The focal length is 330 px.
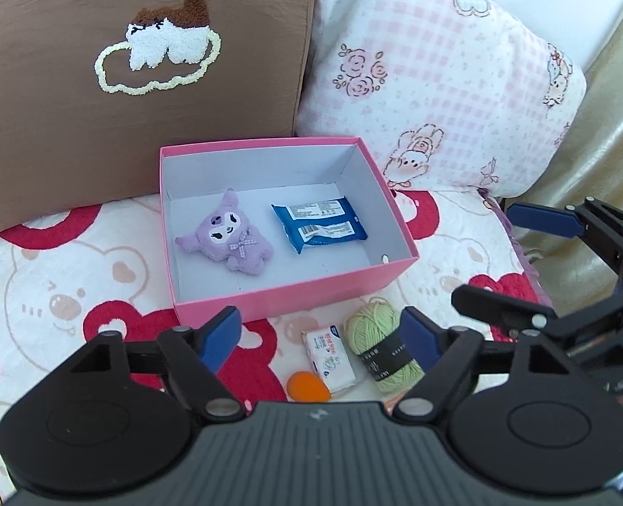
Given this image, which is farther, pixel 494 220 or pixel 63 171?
pixel 494 220

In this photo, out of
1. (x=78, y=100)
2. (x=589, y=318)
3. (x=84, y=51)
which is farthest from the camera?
(x=78, y=100)

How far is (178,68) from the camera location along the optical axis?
0.310 m

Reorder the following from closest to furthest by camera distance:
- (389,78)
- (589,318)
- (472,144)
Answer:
1. (589,318)
2. (389,78)
3. (472,144)

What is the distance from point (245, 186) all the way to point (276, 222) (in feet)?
0.242

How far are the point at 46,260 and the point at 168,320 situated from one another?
0.683 feet

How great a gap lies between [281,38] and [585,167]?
0.839 m

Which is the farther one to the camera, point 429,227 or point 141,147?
point 429,227

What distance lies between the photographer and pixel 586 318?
102mm

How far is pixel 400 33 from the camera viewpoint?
0.352 m

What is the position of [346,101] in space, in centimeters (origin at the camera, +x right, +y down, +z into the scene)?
(5.0, -21.5, 43.3)

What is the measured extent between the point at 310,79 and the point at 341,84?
1.93 inches

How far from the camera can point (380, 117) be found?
17.86 inches

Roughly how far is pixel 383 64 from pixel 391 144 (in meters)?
0.141

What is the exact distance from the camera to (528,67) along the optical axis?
16.21 inches

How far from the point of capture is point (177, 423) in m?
0.053

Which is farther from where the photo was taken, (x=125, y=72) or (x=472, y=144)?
(x=472, y=144)

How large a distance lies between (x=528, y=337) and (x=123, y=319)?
0.412m

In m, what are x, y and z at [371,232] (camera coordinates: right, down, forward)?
(0.089, -0.030, 0.482)

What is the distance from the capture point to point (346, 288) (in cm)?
39.8

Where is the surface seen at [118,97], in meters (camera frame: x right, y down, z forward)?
(-0.229, -0.179, 0.306)

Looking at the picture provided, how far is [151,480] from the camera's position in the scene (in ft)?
0.129

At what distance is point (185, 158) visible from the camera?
389mm
